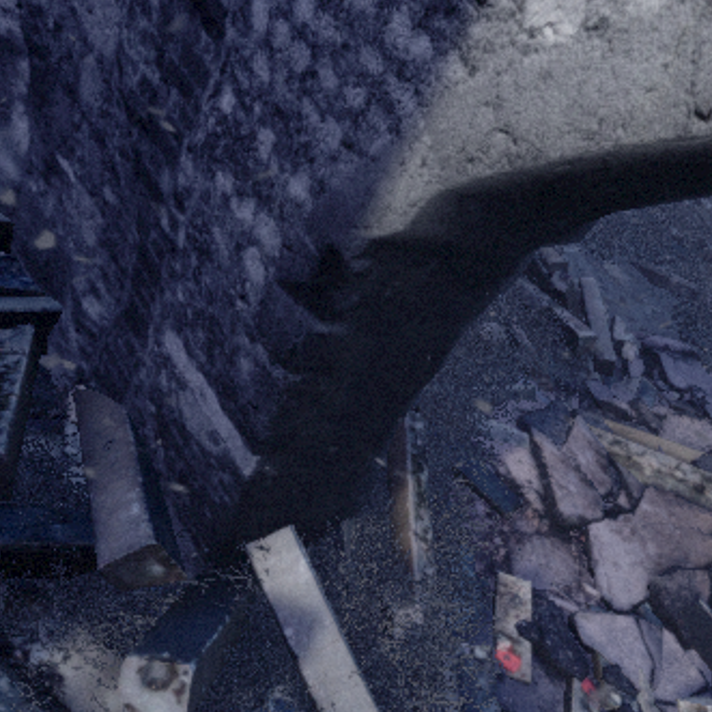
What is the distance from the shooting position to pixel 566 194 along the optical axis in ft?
5.78

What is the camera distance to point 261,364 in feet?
7.98

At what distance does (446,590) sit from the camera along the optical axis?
364cm

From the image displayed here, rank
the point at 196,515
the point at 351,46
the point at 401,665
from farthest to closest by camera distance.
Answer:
the point at 401,665 > the point at 196,515 > the point at 351,46

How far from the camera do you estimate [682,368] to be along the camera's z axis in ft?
23.2

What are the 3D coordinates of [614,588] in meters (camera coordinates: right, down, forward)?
(1.70, 1.53, 4.17)

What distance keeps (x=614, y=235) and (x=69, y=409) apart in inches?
307

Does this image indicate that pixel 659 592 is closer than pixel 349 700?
No

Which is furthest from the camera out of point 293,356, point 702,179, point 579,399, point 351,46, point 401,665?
point 579,399

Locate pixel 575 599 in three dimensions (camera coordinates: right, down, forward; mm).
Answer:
(1402, 1555, 4074)

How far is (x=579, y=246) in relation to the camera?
29.6 feet

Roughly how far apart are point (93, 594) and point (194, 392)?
0.89 metres

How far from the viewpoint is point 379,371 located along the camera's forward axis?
8.32 ft

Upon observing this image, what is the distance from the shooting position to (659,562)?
4365 millimetres

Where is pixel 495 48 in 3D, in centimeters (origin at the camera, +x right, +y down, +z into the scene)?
(33, -68, 161)

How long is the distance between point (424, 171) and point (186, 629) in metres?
1.72

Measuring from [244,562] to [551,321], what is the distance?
12.6 ft

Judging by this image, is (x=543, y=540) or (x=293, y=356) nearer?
(x=293, y=356)

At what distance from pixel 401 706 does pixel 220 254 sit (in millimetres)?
1955

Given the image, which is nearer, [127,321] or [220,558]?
[220,558]

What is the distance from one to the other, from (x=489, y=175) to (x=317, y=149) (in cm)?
63

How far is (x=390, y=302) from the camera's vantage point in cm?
229

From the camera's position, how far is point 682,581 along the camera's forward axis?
163 inches
